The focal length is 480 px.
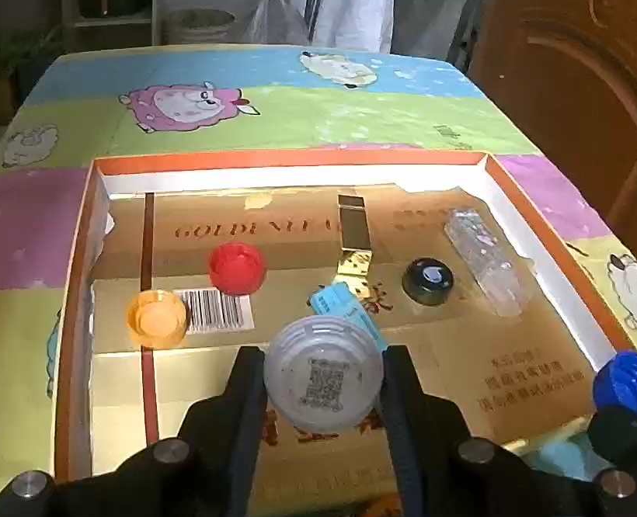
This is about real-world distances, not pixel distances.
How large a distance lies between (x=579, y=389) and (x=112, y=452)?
25.2 centimetres

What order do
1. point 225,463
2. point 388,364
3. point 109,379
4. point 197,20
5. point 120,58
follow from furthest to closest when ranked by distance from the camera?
point 197,20
point 120,58
point 109,379
point 388,364
point 225,463

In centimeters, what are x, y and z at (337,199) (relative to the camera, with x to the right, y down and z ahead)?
(1.3, -4.2, 33.7)

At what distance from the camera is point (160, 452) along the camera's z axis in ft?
0.26

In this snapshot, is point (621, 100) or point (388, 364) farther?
point (621, 100)

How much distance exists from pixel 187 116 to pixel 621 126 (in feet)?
2.11

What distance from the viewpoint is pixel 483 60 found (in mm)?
1041

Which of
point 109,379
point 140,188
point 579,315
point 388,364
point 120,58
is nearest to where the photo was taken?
point 388,364

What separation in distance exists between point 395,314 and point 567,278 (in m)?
0.12

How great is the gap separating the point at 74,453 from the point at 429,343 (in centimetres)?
18.8

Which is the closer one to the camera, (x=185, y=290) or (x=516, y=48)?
(x=185, y=290)

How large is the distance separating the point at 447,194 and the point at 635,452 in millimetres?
275

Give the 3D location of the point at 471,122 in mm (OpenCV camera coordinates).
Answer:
(167, -147, 485)

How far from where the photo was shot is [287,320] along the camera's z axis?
0.818 ft

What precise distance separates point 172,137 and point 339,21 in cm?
117.4

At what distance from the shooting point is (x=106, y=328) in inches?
8.92

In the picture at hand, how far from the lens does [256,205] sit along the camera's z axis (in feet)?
1.05

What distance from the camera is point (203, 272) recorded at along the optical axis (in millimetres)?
264

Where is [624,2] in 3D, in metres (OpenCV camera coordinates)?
(0.492, -0.404, 0.565)

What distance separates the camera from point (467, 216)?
31.2 centimetres

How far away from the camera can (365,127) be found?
0.43 metres

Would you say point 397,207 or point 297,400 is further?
point 397,207

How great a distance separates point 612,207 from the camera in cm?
66.3
